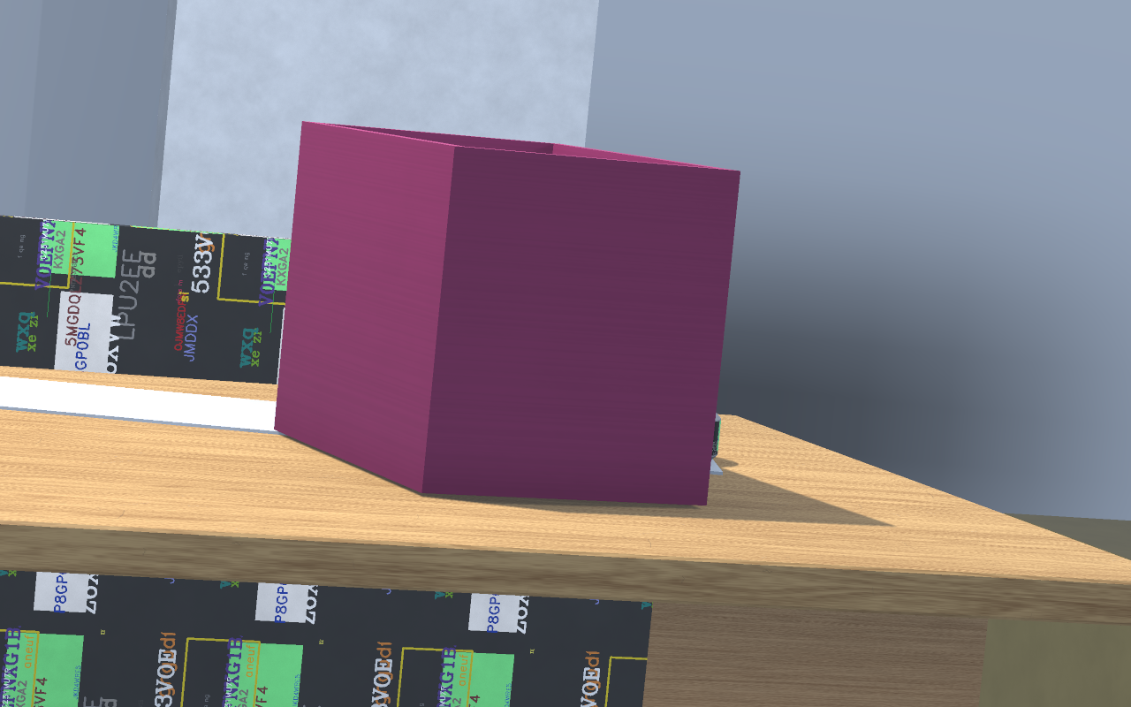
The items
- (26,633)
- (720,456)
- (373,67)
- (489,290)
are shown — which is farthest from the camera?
(373,67)

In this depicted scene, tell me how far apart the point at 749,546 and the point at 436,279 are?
0.875 ft

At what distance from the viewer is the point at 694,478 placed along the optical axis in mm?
2258

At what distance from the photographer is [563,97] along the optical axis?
592.3 cm

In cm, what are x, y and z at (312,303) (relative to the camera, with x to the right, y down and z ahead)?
(-17.6, -3.5, 239.8)

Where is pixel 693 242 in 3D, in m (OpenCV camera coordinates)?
(0.083, -0.072, 2.238)

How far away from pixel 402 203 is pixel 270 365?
0.778m

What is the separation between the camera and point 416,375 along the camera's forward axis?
2204 mm

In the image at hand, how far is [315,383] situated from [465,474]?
0.225 metres

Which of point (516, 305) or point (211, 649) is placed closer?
point (516, 305)

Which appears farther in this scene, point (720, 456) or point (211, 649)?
point (211, 649)

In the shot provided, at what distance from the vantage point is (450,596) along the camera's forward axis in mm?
3072

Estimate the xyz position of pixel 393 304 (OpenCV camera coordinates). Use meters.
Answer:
(-0.112, -0.032, 2.250)

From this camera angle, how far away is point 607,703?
10.257 feet

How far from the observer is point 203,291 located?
2977mm

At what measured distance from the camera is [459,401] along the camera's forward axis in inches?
86.11

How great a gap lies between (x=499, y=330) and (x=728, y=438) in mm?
566

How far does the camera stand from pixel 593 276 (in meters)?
2.213

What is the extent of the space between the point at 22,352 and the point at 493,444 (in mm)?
848

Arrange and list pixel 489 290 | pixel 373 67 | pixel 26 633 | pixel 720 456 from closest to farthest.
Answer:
pixel 489 290, pixel 720 456, pixel 26 633, pixel 373 67

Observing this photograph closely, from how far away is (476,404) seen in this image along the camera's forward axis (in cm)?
219.2

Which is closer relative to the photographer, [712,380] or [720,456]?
[712,380]

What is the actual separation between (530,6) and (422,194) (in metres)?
3.709
